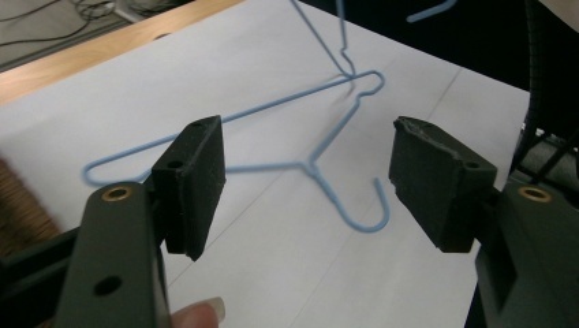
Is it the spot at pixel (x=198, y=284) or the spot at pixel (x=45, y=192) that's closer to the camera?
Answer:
The spot at pixel (x=198, y=284).
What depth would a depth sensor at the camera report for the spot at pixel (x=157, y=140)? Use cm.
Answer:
~32.1 cm.
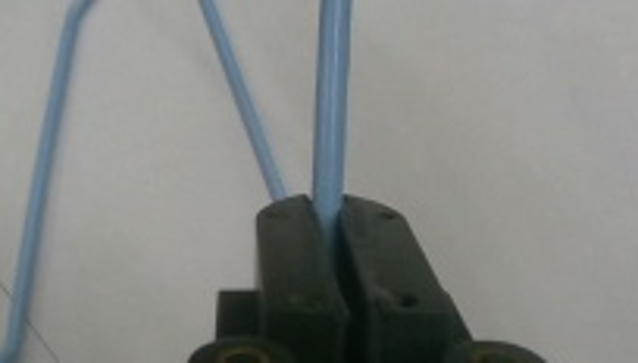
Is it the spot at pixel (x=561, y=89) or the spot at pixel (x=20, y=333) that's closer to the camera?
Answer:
The spot at pixel (x=20, y=333).
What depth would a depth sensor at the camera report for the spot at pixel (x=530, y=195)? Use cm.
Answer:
~23.5 cm.
